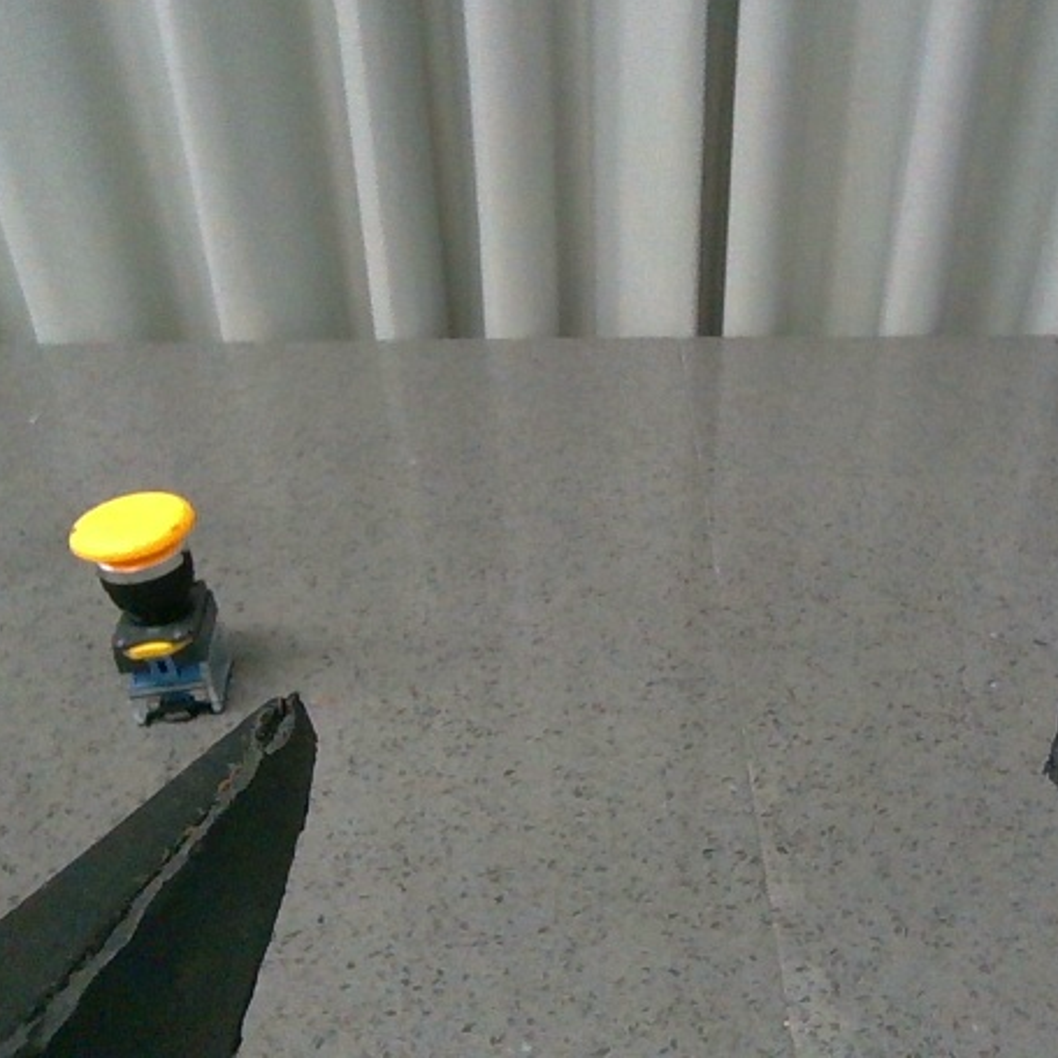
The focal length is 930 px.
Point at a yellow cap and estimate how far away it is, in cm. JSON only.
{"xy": [135, 530], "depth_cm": 29.9}
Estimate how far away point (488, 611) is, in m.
0.384
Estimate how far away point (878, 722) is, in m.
0.326
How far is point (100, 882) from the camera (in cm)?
7.0
